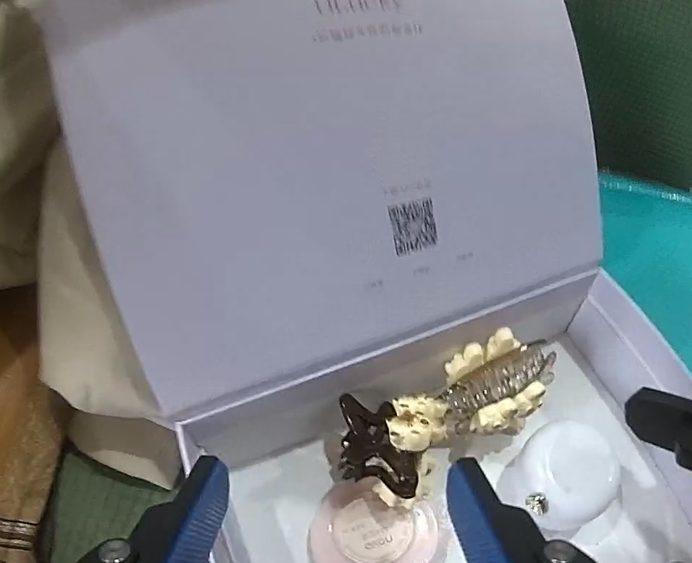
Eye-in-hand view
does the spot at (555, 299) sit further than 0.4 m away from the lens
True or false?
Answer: False
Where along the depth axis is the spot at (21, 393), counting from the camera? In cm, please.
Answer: 18.4
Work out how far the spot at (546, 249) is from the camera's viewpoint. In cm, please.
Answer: 21.8
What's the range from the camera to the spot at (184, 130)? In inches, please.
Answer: 6.3
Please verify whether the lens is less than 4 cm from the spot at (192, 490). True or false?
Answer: False
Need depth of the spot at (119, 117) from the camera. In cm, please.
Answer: 15.0
